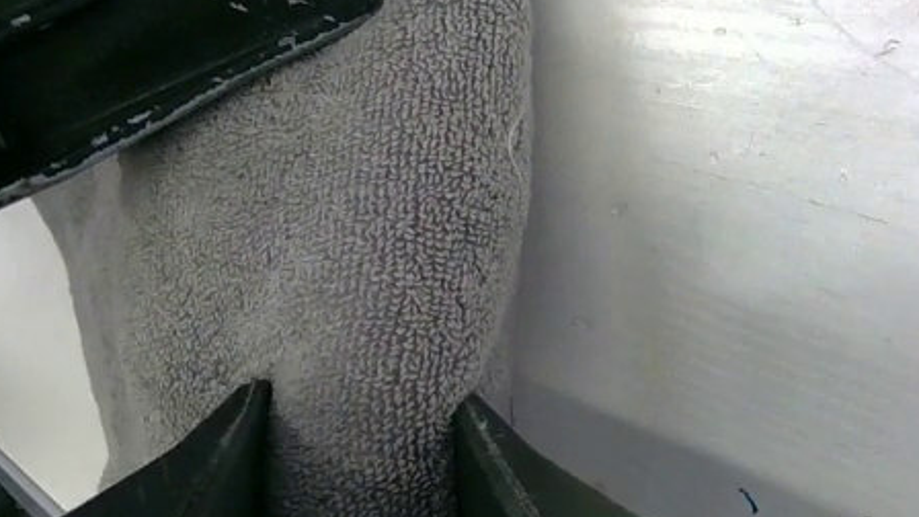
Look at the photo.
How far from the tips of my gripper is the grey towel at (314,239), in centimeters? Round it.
3 centimeters
